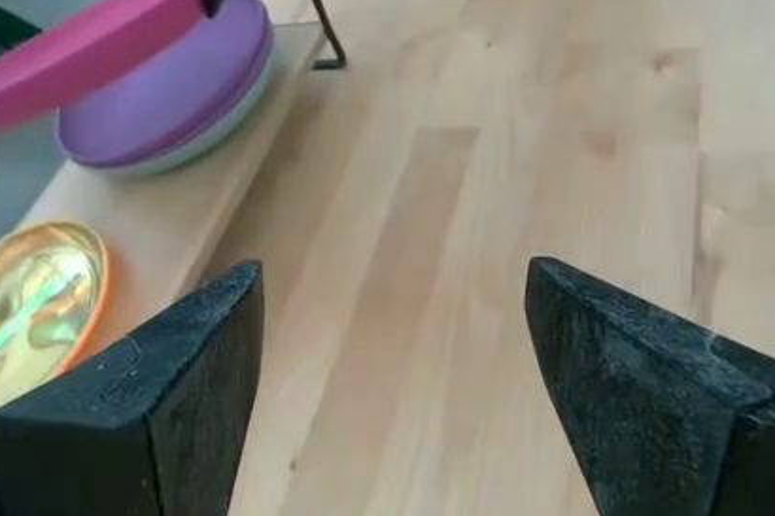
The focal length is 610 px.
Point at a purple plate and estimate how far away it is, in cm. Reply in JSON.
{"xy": [140, 116], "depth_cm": 47.5}
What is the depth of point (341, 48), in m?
0.548
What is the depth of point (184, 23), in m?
0.327
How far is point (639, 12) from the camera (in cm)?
46.3
